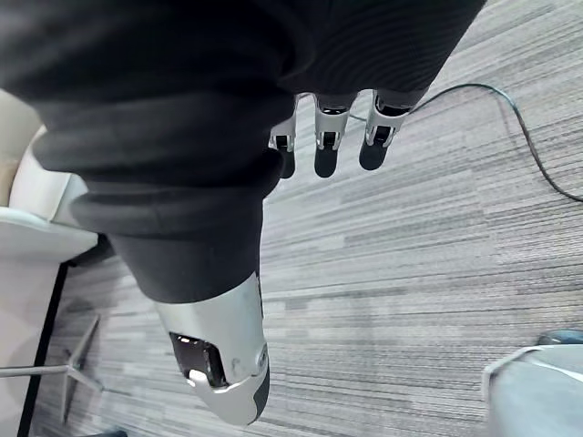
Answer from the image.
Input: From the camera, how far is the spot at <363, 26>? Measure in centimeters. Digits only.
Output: 6.5
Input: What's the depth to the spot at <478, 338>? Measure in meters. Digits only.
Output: 0.483
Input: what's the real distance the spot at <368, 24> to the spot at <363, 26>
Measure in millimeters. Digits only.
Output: 1
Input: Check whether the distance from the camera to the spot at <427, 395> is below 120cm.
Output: yes
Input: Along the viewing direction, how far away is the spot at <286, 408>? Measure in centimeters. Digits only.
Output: 64.7
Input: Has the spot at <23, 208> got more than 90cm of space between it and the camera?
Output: yes
